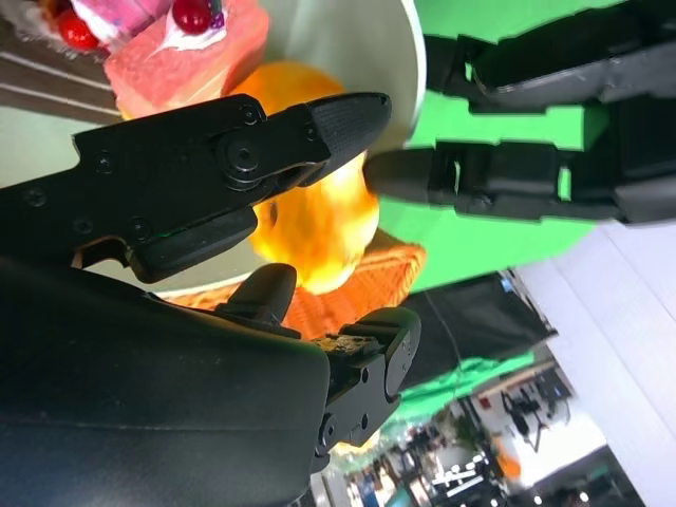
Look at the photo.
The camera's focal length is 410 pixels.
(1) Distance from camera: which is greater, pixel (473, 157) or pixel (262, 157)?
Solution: Pixel (473, 157).
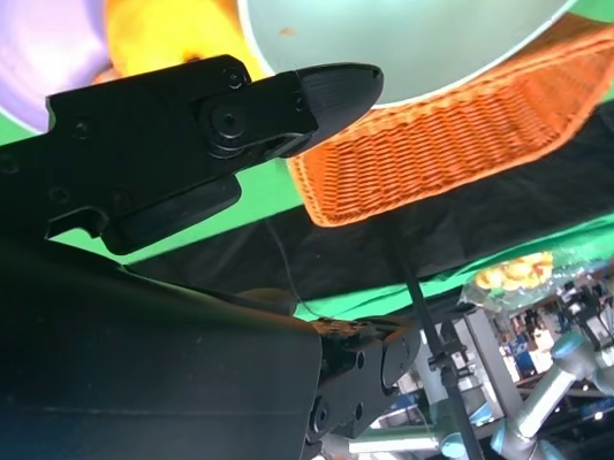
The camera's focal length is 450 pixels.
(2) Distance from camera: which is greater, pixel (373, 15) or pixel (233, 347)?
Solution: Pixel (373, 15).
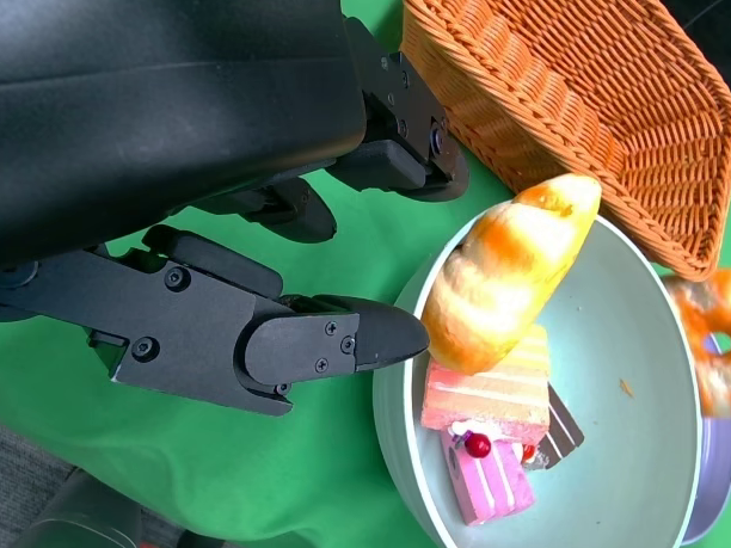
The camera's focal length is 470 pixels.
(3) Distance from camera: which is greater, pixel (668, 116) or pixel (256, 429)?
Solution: Pixel (668, 116).
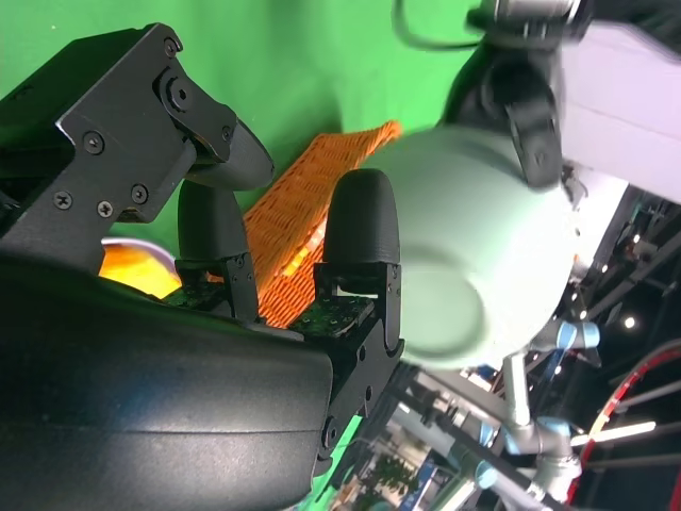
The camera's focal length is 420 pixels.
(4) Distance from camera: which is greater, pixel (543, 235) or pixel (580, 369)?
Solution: Pixel (580, 369).
